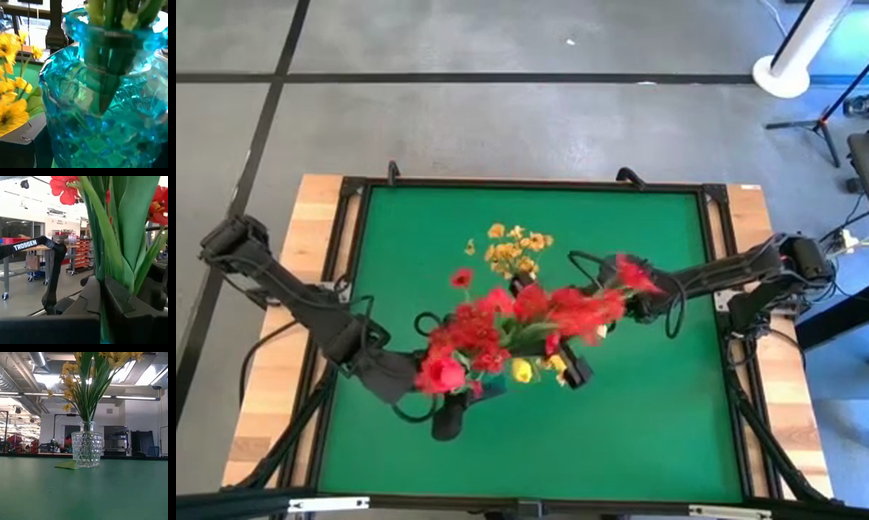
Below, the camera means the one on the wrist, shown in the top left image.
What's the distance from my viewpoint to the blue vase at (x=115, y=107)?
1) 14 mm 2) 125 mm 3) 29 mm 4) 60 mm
4
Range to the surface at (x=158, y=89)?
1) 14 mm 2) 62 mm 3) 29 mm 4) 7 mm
2
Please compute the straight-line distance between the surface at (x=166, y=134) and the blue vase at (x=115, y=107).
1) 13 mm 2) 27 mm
2
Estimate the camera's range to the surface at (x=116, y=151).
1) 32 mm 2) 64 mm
2
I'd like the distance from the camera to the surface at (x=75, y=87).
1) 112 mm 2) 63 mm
2
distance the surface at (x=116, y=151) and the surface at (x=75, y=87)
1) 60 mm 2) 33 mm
2
